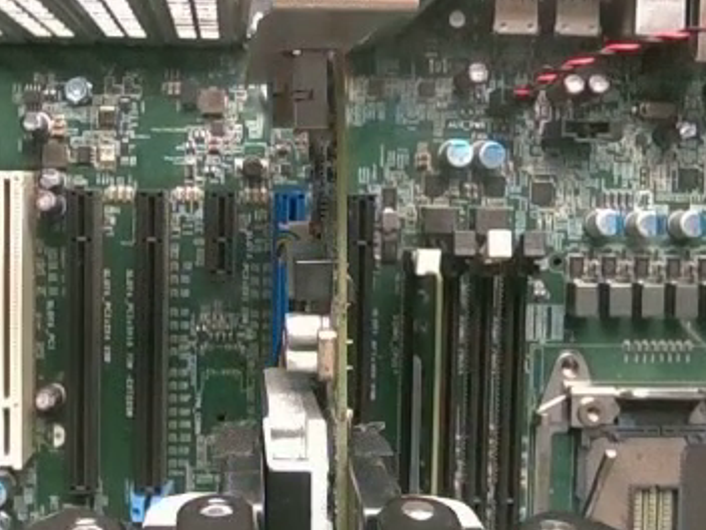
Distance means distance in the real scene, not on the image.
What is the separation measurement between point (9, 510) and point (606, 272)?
0.20 m

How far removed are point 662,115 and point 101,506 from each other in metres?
0.21

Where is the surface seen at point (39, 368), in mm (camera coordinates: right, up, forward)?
(-94, -31, 231)

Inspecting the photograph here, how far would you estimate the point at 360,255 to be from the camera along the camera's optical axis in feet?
0.78

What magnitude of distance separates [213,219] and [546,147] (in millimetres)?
104

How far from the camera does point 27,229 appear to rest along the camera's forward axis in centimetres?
22.0

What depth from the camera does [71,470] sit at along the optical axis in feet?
0.76

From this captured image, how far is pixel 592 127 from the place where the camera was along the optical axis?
237 mm

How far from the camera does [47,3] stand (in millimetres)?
171

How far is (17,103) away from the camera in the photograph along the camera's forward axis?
0.731 ft

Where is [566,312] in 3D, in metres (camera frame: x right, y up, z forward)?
(0.065, -0.014, 0.254)

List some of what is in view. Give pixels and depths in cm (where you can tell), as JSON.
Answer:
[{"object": "green motherboard", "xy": [179, 223], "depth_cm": 23.4}, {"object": "processor socket", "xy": [648, 452], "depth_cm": 26.0}, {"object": "gpu", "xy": [297, 472]}]

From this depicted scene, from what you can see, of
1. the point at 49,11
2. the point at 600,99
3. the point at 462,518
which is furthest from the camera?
the point at 600,99

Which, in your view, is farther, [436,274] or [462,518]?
[436,274]

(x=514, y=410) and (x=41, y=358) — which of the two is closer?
(x=41, y=358)

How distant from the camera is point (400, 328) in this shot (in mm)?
246

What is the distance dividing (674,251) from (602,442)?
6.3cm

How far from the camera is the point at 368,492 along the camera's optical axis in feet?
0.42
